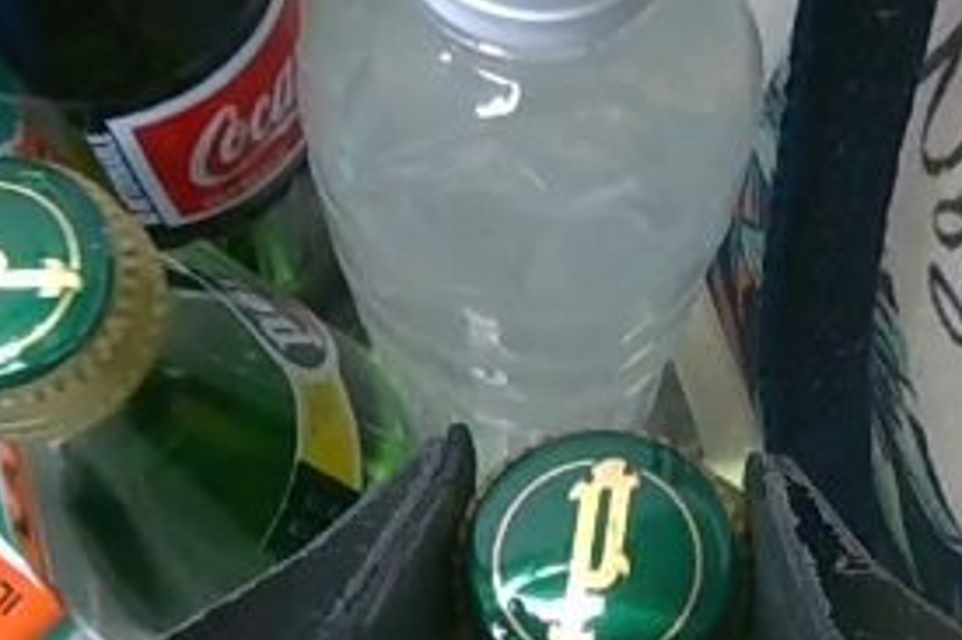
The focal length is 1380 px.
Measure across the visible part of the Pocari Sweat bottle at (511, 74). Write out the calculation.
Actual span ≈ 5.7 cm
Edge pixels: (310, 129), (742, 11)
Apparent span = √((742 − 310)² + (129 − 11)²) = 448 px
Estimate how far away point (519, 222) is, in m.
0.175
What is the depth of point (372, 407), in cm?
22.7
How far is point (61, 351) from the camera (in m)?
0.134
